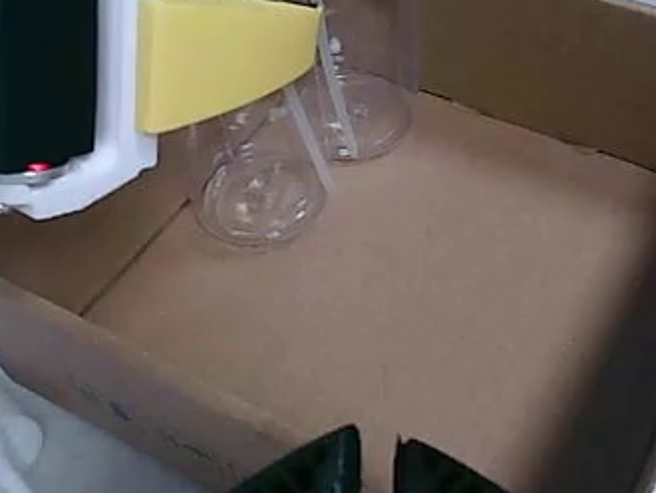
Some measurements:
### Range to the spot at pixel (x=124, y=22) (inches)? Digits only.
6.3

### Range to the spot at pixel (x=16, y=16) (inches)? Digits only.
5.8

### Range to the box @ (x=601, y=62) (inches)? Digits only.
9.7

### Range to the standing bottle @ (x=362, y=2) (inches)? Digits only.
10.3

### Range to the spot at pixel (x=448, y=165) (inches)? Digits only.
10.9

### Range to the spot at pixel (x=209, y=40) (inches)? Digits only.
6.9

